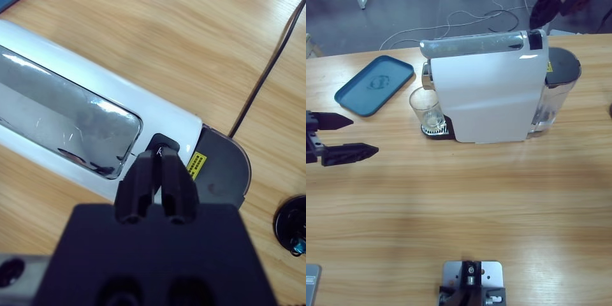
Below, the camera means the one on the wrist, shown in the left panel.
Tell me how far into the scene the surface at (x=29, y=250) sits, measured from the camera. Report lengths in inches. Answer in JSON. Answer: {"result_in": 14.4}
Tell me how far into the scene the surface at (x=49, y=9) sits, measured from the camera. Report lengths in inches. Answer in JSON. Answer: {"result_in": 13.7}
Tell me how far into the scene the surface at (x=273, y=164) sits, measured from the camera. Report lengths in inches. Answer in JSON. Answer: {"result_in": 13.5}
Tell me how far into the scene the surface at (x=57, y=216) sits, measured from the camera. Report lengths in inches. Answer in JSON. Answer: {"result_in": 14.2}
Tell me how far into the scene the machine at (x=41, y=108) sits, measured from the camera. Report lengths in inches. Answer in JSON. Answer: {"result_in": 5.2}
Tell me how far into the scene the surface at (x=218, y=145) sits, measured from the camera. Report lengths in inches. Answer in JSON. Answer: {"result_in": 7.1}
